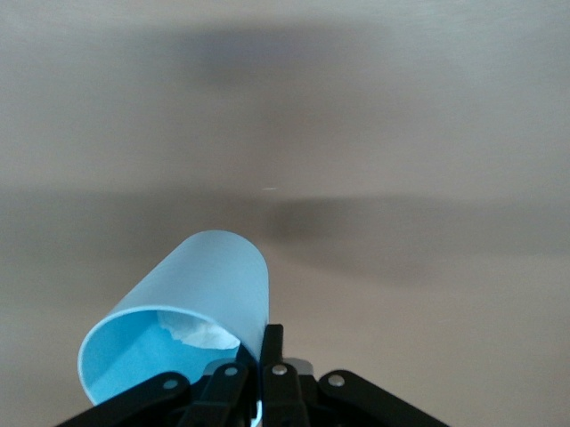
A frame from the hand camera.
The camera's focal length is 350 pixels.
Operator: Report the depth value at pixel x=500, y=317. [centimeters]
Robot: The camera is 27.0cm from pixel x=500, y=317.
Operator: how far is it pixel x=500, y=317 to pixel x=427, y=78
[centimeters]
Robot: They're about 19.6cm apart.
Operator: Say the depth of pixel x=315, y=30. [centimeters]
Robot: It's about 19.4cm away.
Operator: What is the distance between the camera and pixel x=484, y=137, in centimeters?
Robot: Approximately 20.8cm.
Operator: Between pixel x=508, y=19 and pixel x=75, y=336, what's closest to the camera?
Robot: I'd say pixel x=508, y=19.
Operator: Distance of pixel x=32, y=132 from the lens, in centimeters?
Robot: About 25.5cm.
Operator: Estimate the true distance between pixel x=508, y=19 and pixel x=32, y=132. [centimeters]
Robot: That's roughly 31.8cm.
